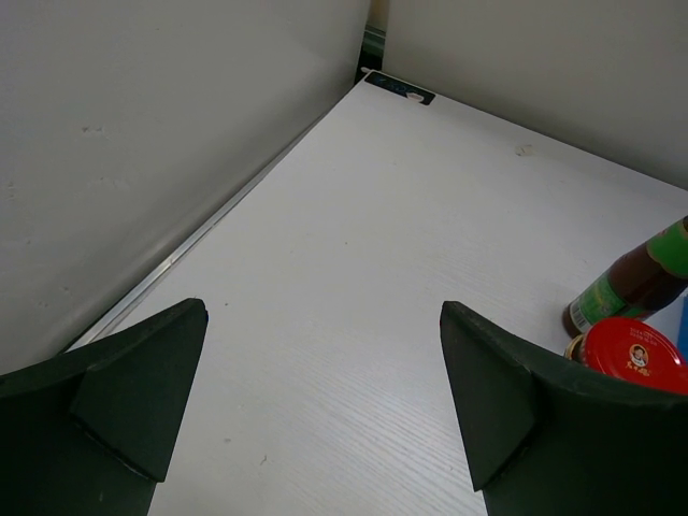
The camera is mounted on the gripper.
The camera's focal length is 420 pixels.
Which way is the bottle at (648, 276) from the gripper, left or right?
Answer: right
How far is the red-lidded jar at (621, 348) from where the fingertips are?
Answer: around 23.1 centimetres
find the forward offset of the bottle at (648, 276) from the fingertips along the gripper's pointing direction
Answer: around 12.4 centimetres
